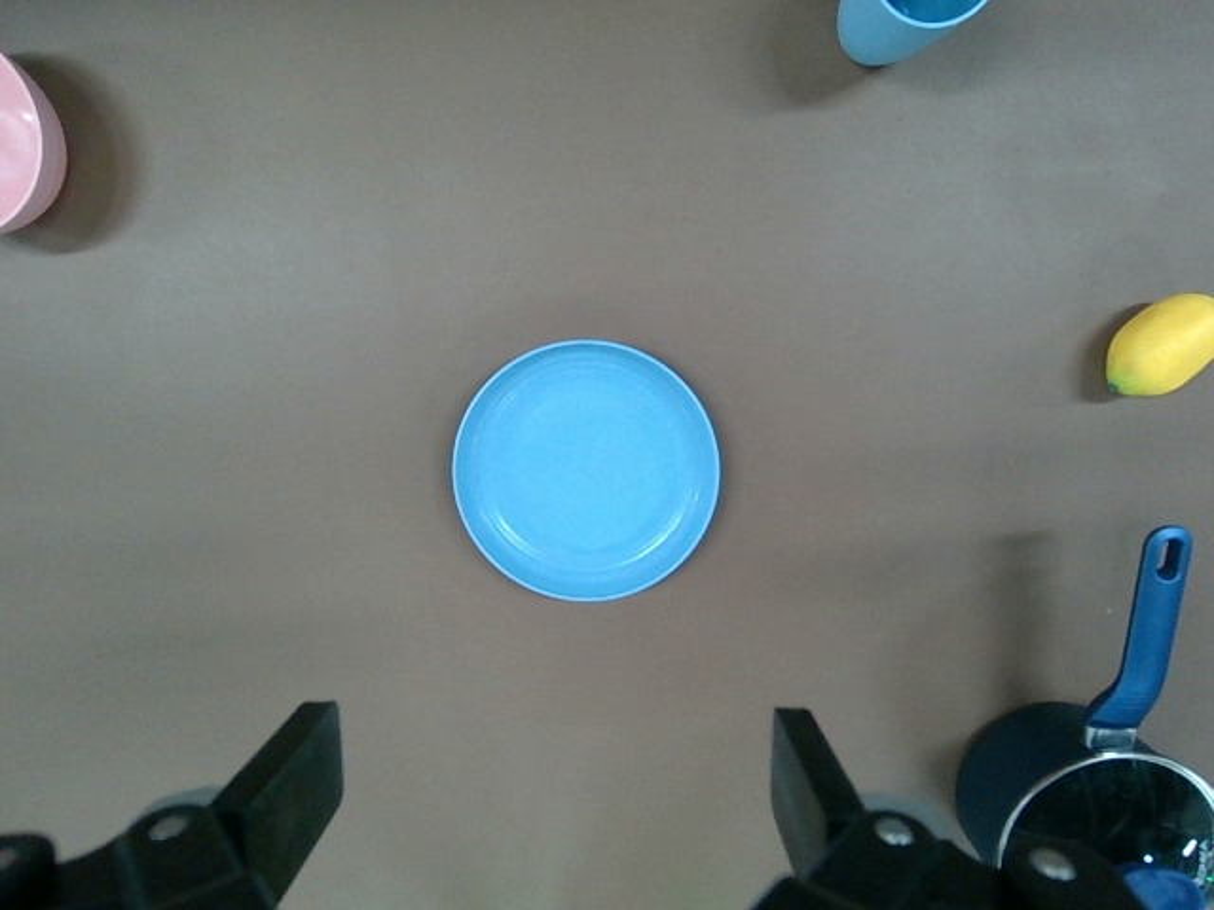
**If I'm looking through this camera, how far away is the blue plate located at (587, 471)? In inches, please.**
21.9 inches

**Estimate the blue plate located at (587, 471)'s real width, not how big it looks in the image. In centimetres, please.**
19.8 centimetres

